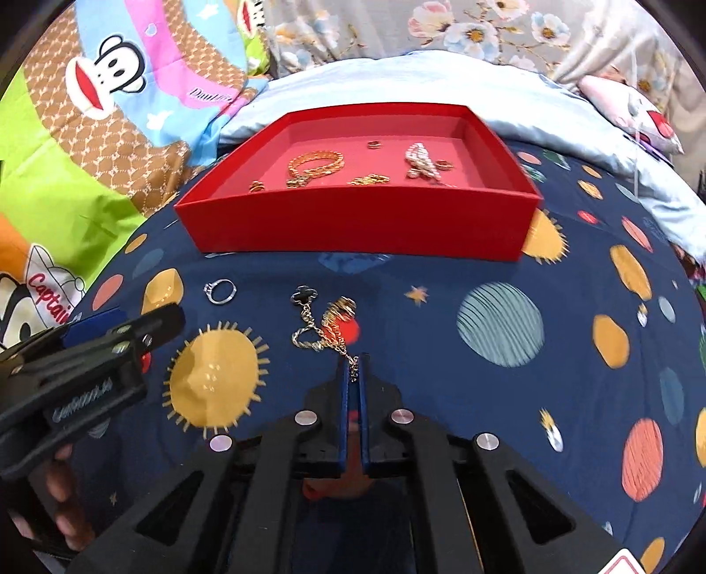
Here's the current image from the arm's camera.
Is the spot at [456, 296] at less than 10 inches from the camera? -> Yes.
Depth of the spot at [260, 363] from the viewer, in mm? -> 135
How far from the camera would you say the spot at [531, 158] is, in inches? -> 10
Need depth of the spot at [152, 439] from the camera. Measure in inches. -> 4
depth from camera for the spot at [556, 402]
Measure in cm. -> 10
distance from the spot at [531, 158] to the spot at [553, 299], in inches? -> 9
